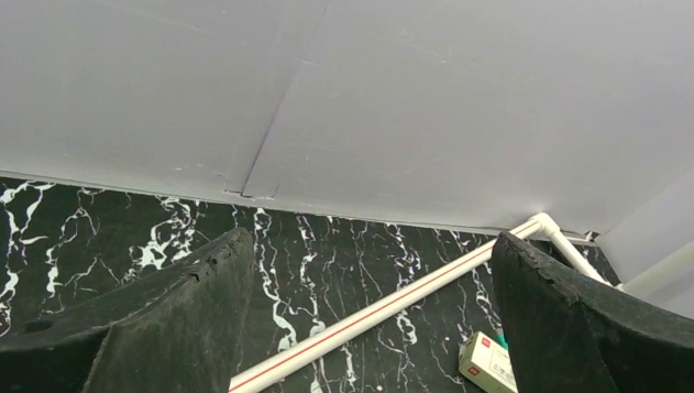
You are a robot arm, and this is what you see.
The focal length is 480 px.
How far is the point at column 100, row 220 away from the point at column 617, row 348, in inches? 23.1
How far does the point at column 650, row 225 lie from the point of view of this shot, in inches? 35.9
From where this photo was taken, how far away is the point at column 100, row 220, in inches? 22.1
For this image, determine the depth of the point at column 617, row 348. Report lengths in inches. 2.8
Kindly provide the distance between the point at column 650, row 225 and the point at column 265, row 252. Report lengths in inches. 30.3
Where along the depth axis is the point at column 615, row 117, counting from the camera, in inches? 27.5
